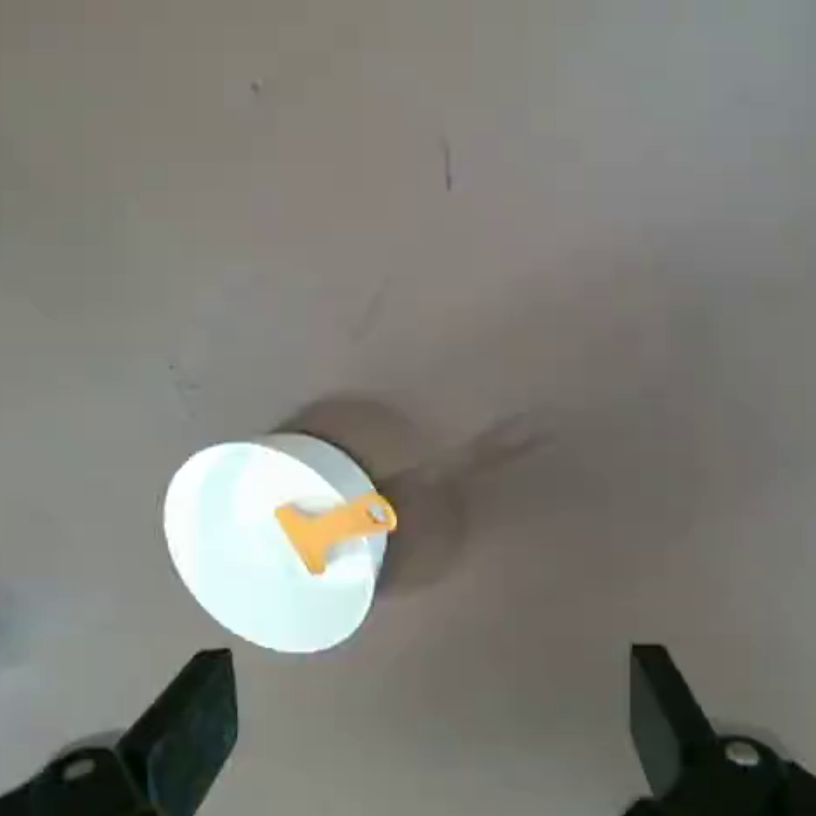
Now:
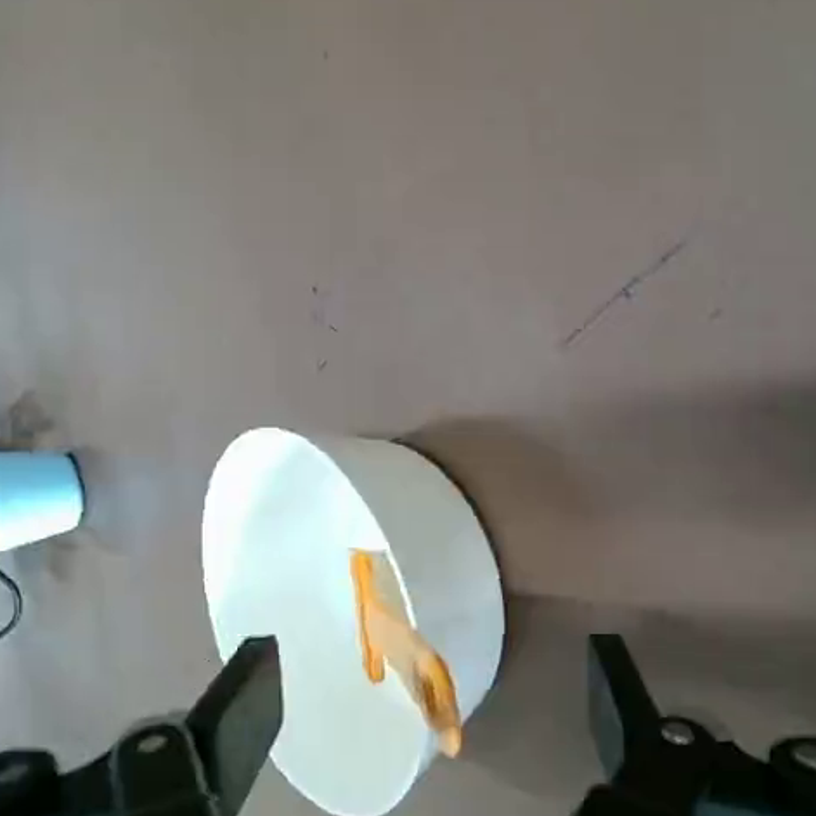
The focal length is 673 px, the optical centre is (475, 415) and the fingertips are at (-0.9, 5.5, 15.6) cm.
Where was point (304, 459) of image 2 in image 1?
[228, 464]
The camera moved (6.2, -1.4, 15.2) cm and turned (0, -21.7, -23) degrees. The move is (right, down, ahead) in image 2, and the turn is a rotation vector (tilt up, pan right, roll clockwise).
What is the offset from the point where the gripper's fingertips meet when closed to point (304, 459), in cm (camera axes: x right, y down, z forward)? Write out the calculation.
Match in image 1: (228, 464)
Lens distortion: small
Without the rotation = (228, 464) rotated by (0, 21.7, 23) degrees = (487, 416)
Disparity in x = 487 - 304 = 183 px
Pixels from centre = 487 - 475 = 12 px
Depth = (focal length * move right - pixels from centre * move ahead) / disparity = (673 * 6.2 - 12 * 15.2) / 183 = (4172.6 - 182.4) / 183 = 3990.2 / 183 = 21.8 cm
Right of the camera = (x - centre x) * depth / focal length = (304 - 475) * 21.8 / 673 = -5.5 cm
Down from the camera = (y - centre y) * depth / focal length = (459 - 415) * 21.8 / 673 = 1.4 cm
From the fingertips = (right, down, depth) - fingertips = (-5.5, 1.4, 21.8) - (-0.9, 5.5, 15.6) = (-4.6, -4.1, 6.2) cm
Between the fingers? no
